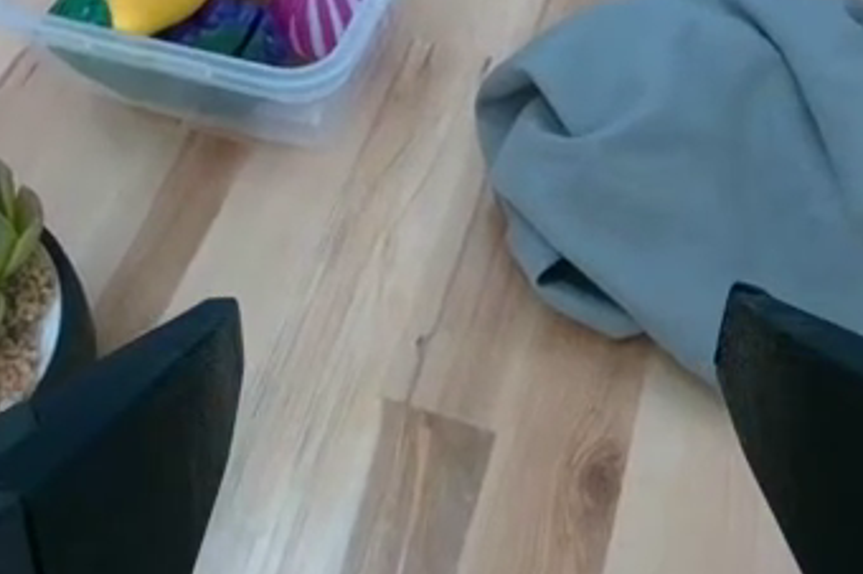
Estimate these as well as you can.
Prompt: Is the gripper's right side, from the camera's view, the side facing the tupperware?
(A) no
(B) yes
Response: A

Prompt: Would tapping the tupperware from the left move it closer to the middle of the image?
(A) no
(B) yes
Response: B

